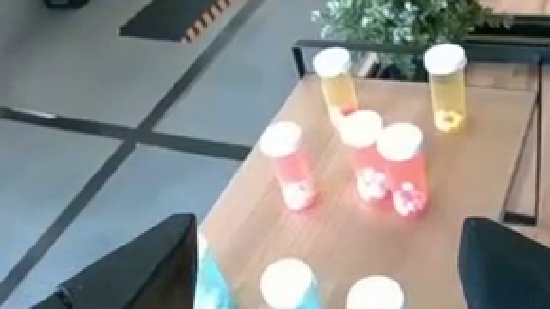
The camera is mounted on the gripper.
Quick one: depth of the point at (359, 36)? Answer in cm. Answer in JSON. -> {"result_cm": 60.9}
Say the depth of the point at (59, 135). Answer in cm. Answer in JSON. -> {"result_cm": 242.1}
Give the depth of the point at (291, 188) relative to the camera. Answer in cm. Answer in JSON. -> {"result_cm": 41.7}
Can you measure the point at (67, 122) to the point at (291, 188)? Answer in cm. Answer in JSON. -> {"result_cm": 222.8}
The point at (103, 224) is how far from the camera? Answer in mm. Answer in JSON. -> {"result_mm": 1973}
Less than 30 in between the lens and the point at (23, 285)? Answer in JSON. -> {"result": false}
